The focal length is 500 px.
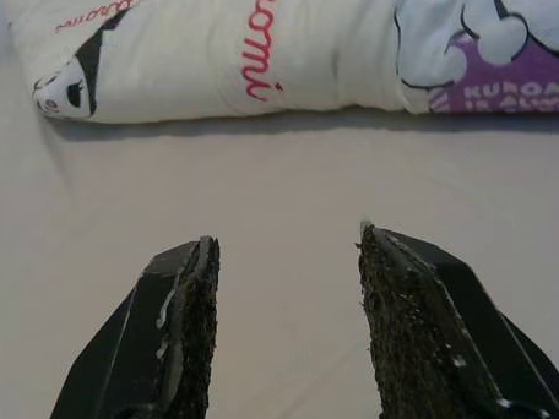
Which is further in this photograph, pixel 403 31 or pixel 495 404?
pixel 403 31

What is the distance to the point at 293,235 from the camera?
0.304 metres

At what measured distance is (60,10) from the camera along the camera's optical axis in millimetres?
675

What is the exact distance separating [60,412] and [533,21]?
0.288 m

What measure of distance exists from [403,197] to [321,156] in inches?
2.79

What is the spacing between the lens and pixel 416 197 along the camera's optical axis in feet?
0.980

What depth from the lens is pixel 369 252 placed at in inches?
4.30

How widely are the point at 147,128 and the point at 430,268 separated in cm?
40.3

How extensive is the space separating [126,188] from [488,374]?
362mm

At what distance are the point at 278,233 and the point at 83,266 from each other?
0.459ft

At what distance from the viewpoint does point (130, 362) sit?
6.6 cm

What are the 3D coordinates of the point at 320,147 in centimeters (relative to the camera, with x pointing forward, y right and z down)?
(35.5, 2.8, -4.3)

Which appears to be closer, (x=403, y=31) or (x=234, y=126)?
(x=403, y=31)

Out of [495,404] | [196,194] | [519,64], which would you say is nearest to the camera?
[495,404]

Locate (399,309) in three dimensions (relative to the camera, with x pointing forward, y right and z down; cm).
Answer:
(8.5, 2.0, 1.6)

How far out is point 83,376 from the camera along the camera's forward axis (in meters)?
0.066

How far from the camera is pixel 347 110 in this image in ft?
1.226

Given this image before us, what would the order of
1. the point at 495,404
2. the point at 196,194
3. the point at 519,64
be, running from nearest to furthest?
the point at 495,404 < the point at 519,64 < the point at 196,194

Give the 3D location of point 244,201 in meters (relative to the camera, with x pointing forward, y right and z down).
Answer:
(0.339, -0.024, -0.005)

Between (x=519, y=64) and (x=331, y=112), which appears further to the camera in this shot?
(x=331, y=112)

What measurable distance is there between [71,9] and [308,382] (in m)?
0.631

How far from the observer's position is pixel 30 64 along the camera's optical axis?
58.7 cm

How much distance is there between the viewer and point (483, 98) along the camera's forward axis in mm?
302
